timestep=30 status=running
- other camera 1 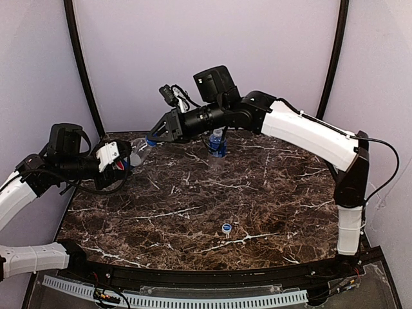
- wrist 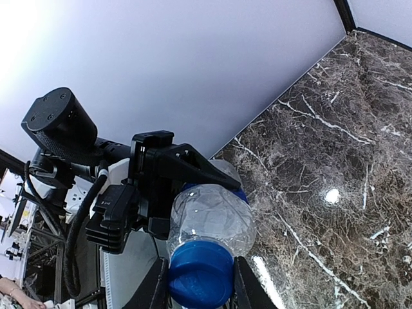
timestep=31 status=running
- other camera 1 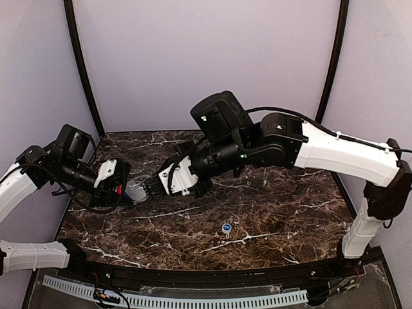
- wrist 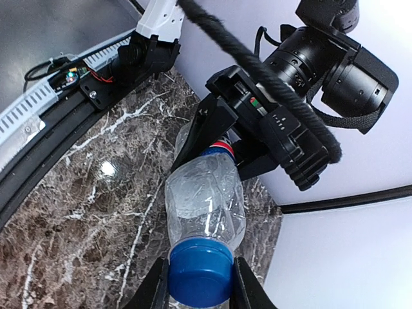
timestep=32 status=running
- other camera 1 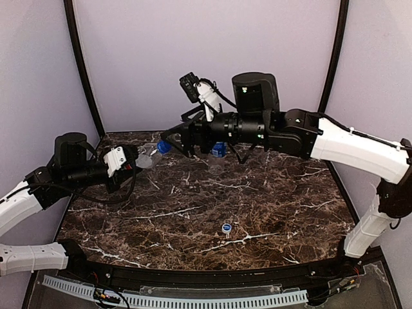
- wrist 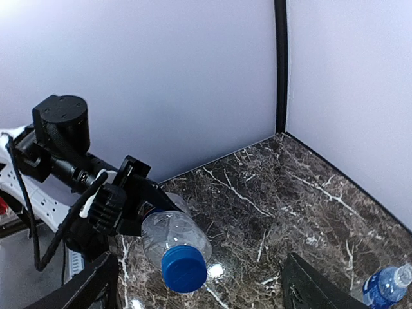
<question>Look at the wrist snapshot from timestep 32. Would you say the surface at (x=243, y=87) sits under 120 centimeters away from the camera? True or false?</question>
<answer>True.</answer>
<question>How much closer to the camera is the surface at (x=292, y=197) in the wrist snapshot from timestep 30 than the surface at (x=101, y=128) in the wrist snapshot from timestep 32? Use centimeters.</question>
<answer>14.9 centimeters.</answer>
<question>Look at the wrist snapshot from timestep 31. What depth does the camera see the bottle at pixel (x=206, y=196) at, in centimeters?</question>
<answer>12.6 centimeters.</answer>
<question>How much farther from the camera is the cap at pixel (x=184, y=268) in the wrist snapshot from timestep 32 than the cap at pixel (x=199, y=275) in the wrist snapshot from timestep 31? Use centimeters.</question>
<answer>5.4 centimeters.</answer>
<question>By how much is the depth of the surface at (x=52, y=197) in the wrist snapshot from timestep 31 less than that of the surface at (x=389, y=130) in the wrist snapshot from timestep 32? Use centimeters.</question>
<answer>12.3 centimeters.</answer>
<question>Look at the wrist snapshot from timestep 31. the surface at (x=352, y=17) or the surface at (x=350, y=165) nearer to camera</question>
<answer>The surface at (x=352, y=17).</answer>
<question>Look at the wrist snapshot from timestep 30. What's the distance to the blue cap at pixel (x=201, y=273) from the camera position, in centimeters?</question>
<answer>8.0 centimeters.</answer>
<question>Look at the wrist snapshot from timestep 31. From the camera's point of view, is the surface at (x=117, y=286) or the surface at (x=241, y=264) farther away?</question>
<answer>The surface at (x=117, y=286).</answer>
